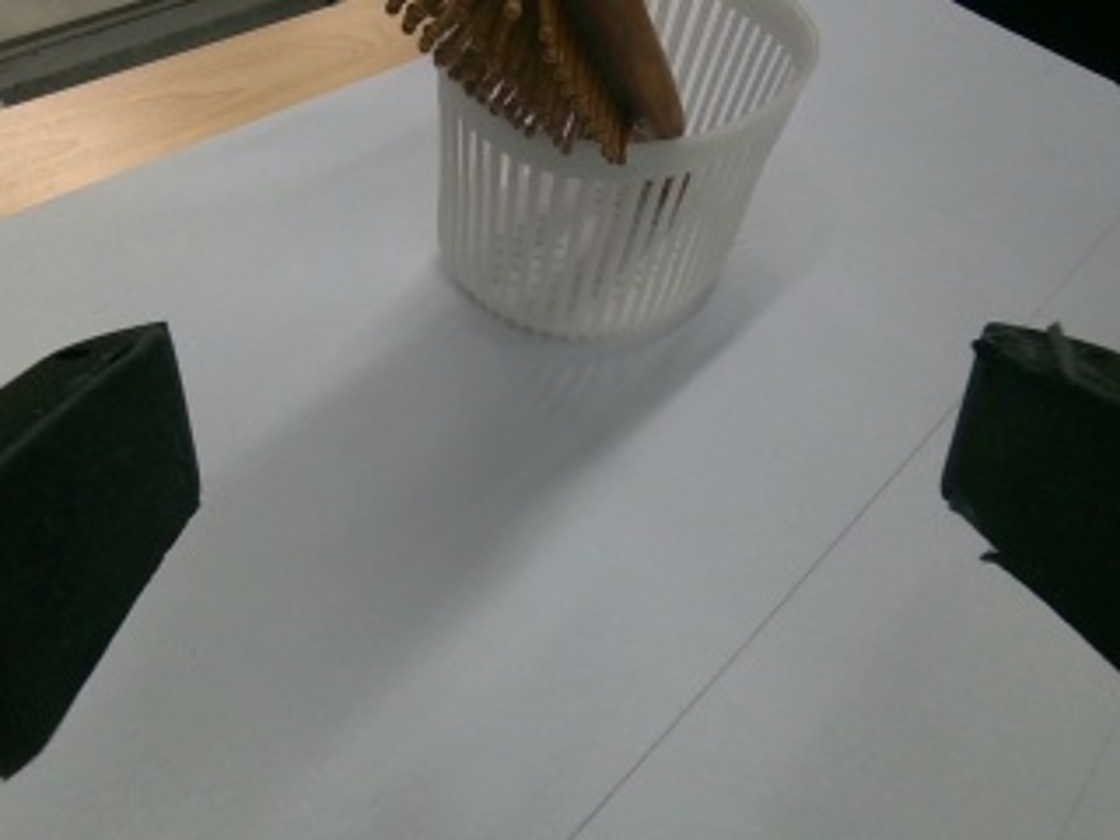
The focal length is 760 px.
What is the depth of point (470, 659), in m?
0.22
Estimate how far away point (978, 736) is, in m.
0.22
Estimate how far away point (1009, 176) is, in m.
0.39
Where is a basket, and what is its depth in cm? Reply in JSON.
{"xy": [586, 243], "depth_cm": 24.5}
